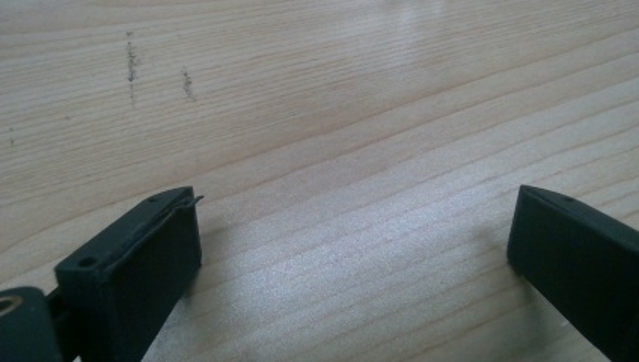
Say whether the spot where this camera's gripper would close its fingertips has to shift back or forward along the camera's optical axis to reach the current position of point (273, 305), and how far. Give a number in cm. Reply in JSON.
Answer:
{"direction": "back", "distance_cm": 2.1}

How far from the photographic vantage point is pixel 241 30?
14.1cm

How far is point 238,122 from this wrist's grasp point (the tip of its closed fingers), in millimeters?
49

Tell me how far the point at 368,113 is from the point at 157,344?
0.323 ft

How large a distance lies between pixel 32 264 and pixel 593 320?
0.146m

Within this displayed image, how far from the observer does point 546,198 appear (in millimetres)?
78

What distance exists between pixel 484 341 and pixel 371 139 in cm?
7.0

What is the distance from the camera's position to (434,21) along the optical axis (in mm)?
143

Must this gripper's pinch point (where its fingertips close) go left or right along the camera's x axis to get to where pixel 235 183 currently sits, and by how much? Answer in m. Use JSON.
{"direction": "left", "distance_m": 0.037}

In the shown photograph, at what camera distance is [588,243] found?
67mm

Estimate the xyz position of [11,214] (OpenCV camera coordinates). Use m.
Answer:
(-0.099, 0.011, 0.104)

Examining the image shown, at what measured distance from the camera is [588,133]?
0.118 meters

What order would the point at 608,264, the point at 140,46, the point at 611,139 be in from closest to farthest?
the point at 608,264
the point at 611,139
the point at 140,46

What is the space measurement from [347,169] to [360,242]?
0.025 metres

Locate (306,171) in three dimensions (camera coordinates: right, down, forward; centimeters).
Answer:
(-0.4, -0.3, 11.1)

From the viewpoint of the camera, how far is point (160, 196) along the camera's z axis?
78 millimetres

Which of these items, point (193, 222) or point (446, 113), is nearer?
point (193, 222)

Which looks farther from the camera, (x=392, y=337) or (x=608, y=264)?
(x=392, y=337)

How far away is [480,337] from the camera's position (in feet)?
0.290

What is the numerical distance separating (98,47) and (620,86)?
0.695ft

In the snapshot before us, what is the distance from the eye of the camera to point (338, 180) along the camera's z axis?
109 millimetres

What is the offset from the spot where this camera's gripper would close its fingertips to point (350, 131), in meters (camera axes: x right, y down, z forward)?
(0.001, -0.025, 0.004)

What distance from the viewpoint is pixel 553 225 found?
0.075 metres

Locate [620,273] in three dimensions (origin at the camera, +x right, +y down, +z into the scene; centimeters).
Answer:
(5.6, 1.7, 6.1)

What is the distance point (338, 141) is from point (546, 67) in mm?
93

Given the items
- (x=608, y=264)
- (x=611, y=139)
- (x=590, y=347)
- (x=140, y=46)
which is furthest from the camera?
(x=140, y=46)

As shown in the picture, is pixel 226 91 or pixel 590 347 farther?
pixel 226 91
